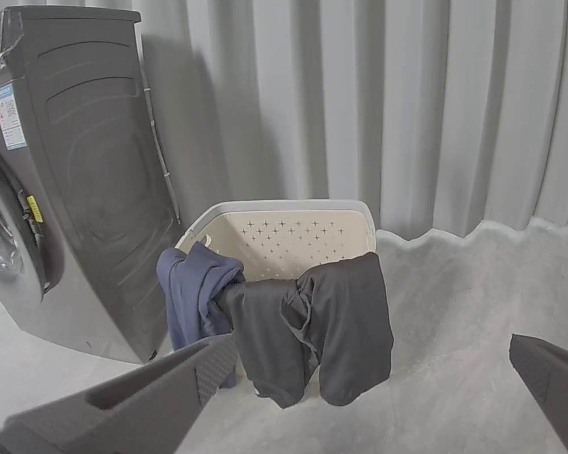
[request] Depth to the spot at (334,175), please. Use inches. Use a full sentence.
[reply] Judging by eye, the spot at (334,175) is 38.8 inches from the camera.
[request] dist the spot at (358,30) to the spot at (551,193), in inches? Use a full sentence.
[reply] The 3D distance between the spot at (358,30) and the spot at (551,193) comes to 37.9 inches.
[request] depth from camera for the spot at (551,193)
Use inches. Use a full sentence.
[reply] In this image, the depth of the spot at (551,193) is roughly 33.7 inches.
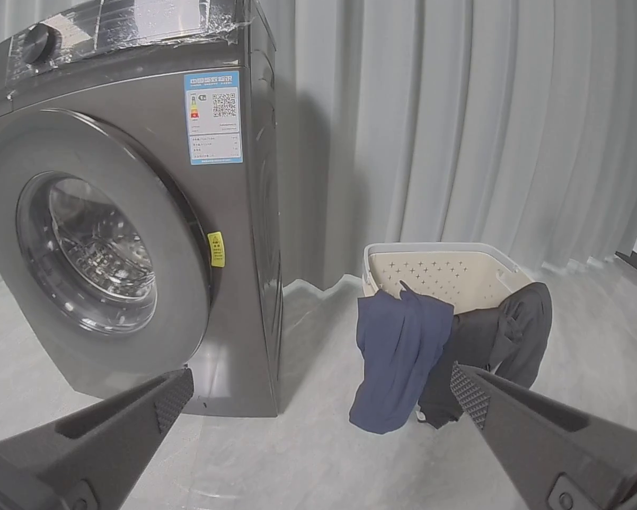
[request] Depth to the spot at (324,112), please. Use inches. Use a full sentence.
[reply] Judging by eye, the spot at (324,112) is 29.9 inches from the camera.
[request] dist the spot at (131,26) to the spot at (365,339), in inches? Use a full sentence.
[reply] The 3D distance between the spot at (131,26) and the spot at (365,339) comes to 23.6 inches.
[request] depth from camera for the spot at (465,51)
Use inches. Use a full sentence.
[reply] In this image, the depth of the spot at (465,51) is roughly 26.5 inches.
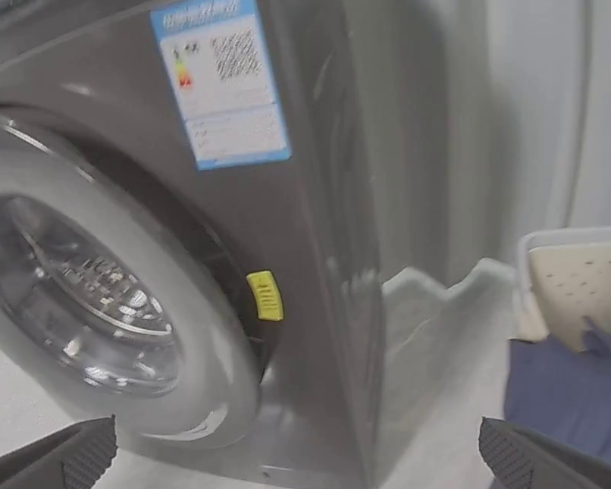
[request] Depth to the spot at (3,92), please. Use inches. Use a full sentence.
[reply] Judging by eye, the spot at (3,92) is 10.0 inches from the camera.
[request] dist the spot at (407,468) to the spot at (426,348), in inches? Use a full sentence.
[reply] The 3D distance between the spot at (407,468) and the spot at (426,348) comes to 10.8 inches.
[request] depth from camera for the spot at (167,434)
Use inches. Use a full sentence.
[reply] In this image, the depth of the spot at (167,434) is roughly 18.4 inches.
